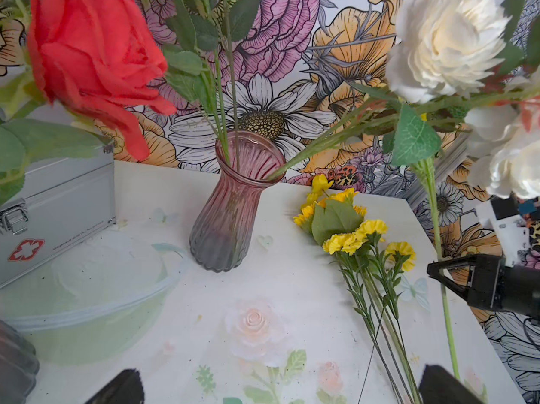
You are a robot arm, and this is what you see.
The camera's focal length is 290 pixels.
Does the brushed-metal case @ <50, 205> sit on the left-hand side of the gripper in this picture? yep
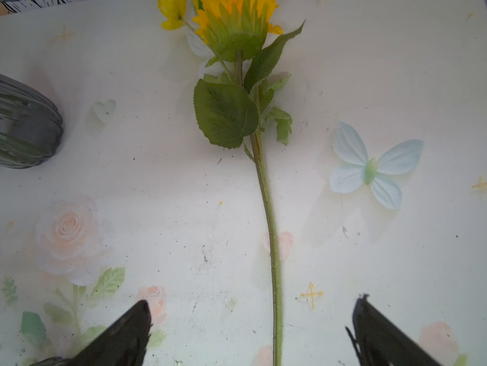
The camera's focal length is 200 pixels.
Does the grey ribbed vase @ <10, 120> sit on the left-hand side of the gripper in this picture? yep
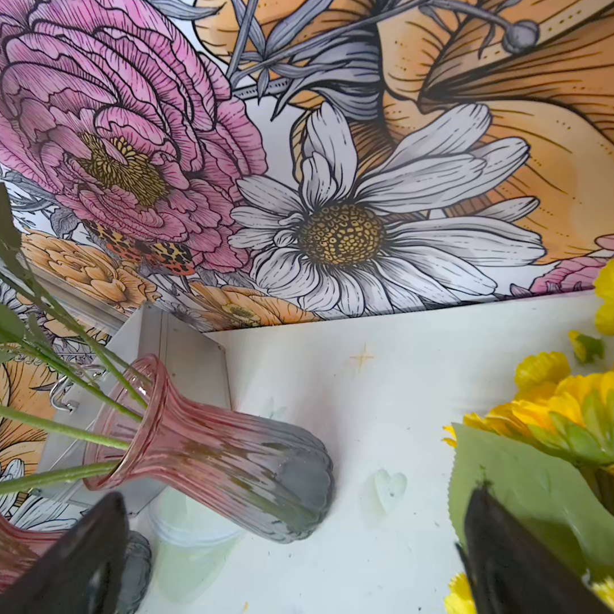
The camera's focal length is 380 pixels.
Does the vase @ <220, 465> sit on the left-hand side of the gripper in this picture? yep
